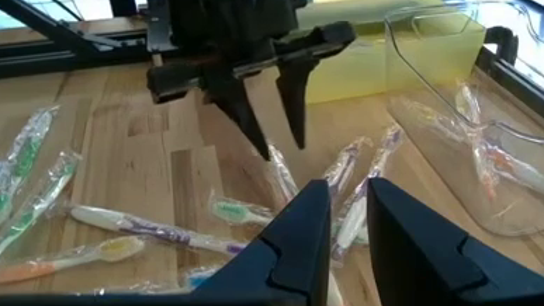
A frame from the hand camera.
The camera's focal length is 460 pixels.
Tell me how far into the scene point (x=85, y=174) sits, measured from the camera. In cm, please.
Answer: Approx. 44.7 centimetres.
how far apart point (x=85, y=174) and point (x=287, y=275)
In cm, please.
Answer: Approx. 42.3 centimetres.
Farther one, point (x=516, y=65) or point (x=11, y=166)?
Answer: Point (x=516, y=65).
Is it point (x=141, y=100) or point (x=264, y=270) that's closer to the camera?
Answer: Point (x=264, y=270).
Which is further into the scene, point (x=287, y=275) or point (x=249, y=17)?
Answer: Point (x=249, y=17).
How much is the distance from point (x=516, y=65) to point (x=11, y=166)? In cm, please.
Answer: Approx. 57.8 centimetres.
